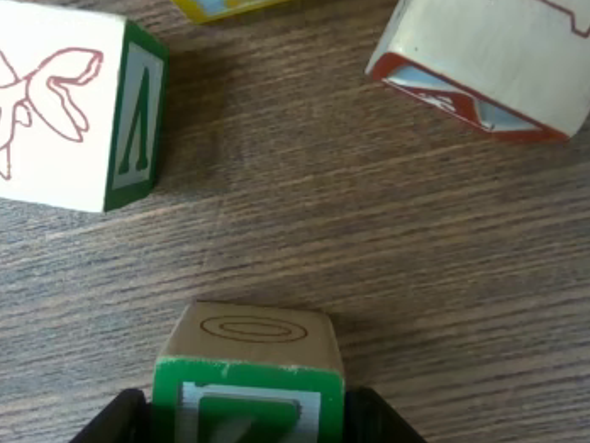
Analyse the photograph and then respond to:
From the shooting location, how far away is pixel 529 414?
0.119m

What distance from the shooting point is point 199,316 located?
0.342 feet

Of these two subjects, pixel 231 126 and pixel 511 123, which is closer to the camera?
pixel 511 123

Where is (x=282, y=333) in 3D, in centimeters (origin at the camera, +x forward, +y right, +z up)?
(9.9, -0.3, -2.0)

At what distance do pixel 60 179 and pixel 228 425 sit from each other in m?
0.045

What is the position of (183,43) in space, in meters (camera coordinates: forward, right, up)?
(0.107, -0.022, 0.035)

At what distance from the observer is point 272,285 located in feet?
0.375

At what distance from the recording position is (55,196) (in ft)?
0.266

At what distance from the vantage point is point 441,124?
0.110m

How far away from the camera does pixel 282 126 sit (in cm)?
11.0

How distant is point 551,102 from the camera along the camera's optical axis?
8.0 cm

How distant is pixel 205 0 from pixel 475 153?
59 mm

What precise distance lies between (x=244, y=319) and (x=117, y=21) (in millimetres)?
57

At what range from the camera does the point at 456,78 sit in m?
0.080

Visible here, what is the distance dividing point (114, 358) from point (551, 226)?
9.4 cm

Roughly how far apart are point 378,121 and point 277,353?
0.164 feet

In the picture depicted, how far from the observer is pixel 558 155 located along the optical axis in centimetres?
11.1

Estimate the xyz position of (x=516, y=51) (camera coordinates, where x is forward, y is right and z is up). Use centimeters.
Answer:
(7.9, 3.1, 2.4)

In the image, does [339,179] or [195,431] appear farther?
[339,179]
